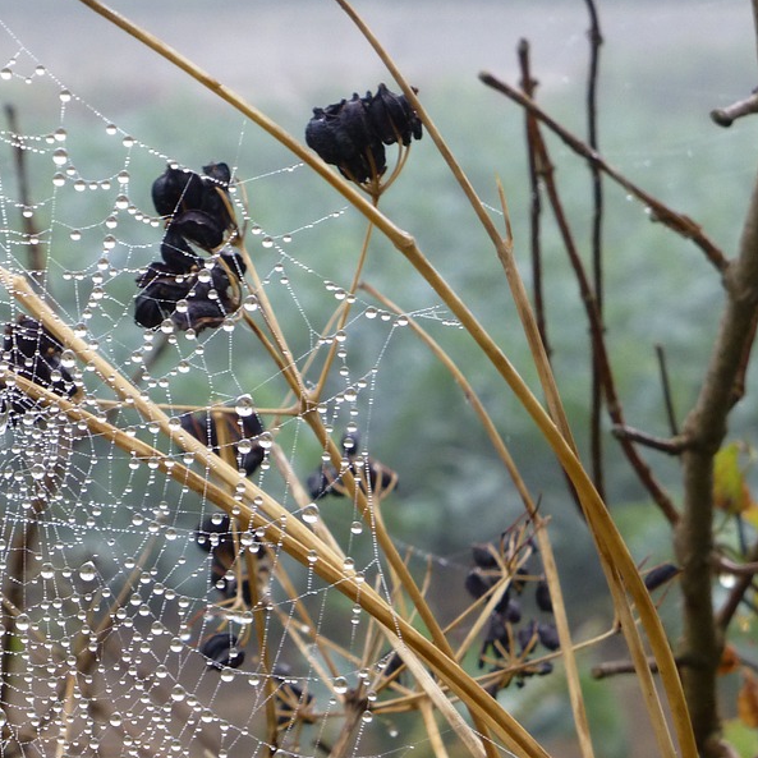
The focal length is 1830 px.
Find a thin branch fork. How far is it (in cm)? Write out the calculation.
Pixel: (612, 175)
Edge pixels: (482, 73), (727, 263)
Apparent span = sqrt((727 - 482)**2 + (263 - 73)**2) = 310 px
Real span ~ 5.8 cm
Depth = focal length * real span / apparent span = 1830 * 5.8 / 310 = 34.2 cm
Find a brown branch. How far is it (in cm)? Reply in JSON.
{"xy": [600, 200], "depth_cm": 40.2}
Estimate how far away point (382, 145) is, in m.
0.282
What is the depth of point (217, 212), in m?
0.286
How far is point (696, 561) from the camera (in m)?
0.350
